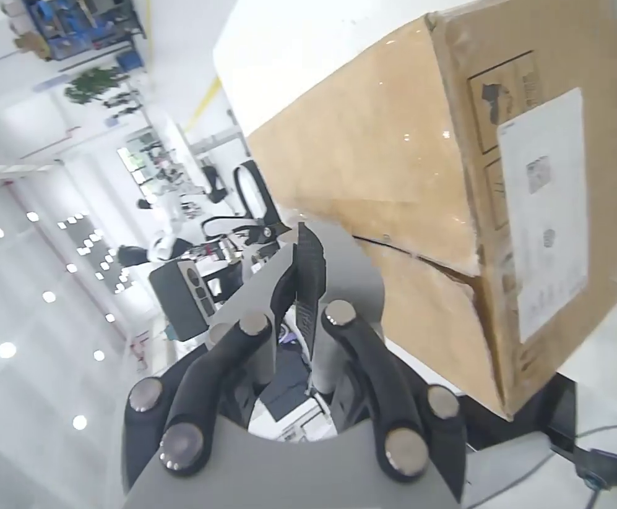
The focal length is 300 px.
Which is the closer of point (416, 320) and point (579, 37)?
point (579, 37)

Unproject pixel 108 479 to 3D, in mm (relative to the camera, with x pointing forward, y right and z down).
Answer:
(4127, -2951, 3329)

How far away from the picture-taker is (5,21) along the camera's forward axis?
3.614m

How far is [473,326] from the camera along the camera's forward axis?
177mm

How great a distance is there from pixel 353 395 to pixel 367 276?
0.037 metres

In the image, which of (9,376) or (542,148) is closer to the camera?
(542,148)

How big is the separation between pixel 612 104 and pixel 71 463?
5756mm

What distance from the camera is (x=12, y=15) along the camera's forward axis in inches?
136.75

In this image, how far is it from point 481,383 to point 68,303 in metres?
7.009

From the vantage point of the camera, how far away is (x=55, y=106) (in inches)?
193.11

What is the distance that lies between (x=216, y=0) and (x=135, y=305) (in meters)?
6.714

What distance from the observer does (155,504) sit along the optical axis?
49 millimetres

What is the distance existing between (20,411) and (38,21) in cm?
525.7

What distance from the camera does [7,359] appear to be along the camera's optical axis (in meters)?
3.596

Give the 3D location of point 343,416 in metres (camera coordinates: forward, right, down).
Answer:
(0.084, 0.009, 0.046)

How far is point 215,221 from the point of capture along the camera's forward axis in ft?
8.052

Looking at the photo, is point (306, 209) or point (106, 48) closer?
point (306, 209)

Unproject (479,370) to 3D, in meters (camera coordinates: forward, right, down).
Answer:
(0.196, 0.112, 0.078)

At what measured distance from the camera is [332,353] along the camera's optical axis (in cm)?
8.5

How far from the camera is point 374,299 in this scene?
9.7cm

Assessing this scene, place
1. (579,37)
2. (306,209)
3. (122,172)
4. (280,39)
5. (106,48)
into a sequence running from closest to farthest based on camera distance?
1. (579,37)
2. (306,209)
3. (280,39)
4. (106,48)
5. (122,172)

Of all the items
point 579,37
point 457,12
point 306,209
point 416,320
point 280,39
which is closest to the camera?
point 457,12

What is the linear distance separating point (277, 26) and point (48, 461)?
533.8 centimetres
